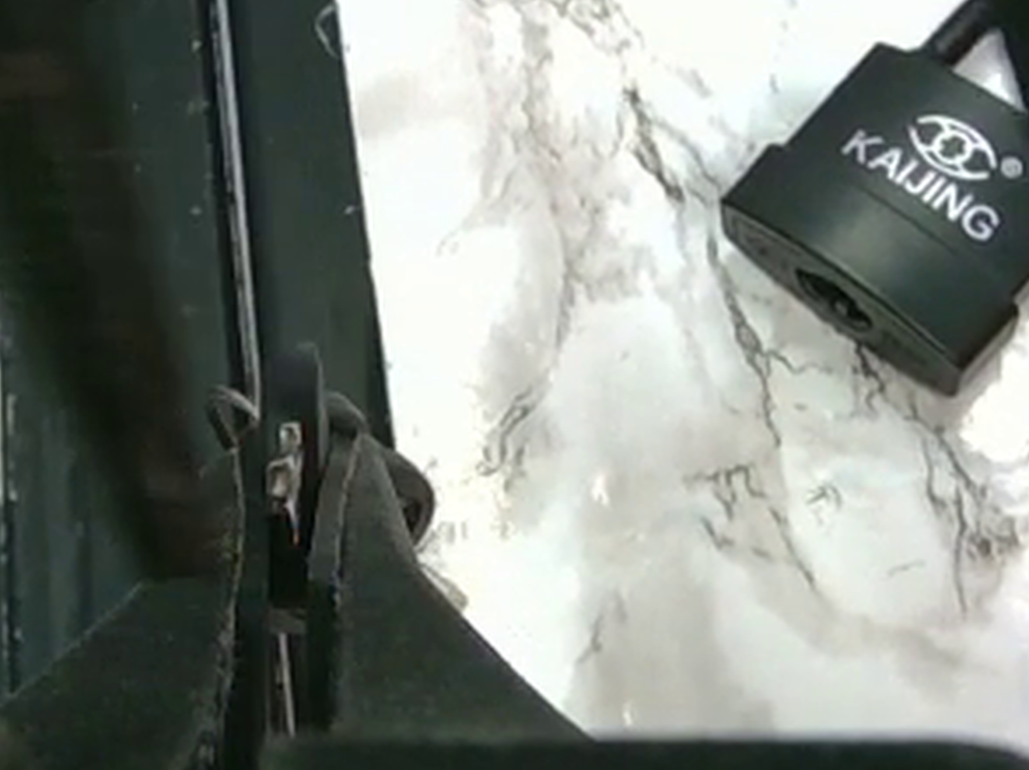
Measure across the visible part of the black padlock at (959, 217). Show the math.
Actual span ≈ 5.2 cm
Edges: (834, 92), (1027, 285)
Span in pixels = sqrt((1027 - 834)^2 + (285 - 92)^2) = 273 px
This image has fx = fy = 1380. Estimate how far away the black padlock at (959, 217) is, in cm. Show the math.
Depth = focal length * actual span / span in pixels = 1380 * 5.2 / 273 = 26.3 cm
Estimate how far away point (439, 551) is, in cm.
29.3
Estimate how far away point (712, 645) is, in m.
0.27
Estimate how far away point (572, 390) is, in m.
0.29
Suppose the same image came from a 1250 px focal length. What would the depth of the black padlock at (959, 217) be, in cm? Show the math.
Depth = focal length * actual span / span in pixels = 1250 * 5.2 / 273 = 23.8 cm
